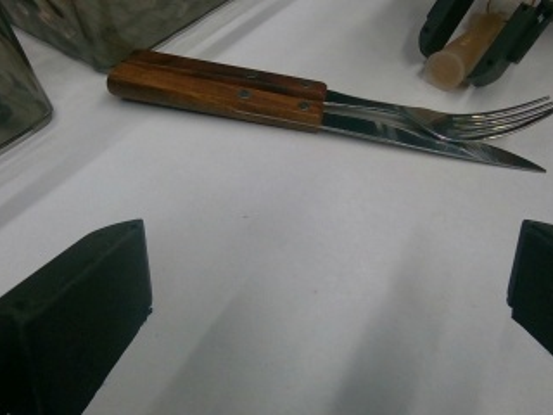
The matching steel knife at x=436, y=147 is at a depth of 17.1 centimetres.
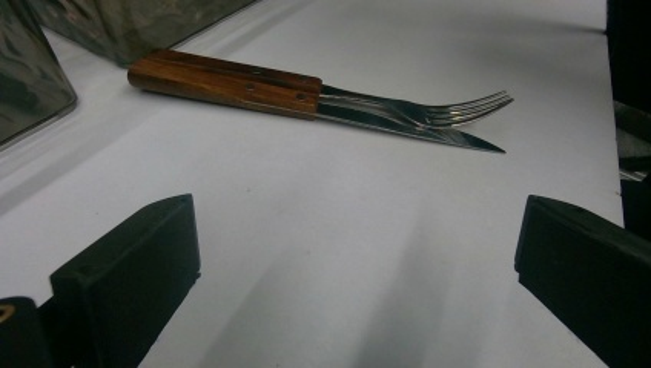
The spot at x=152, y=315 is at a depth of 6.7 centimetres.
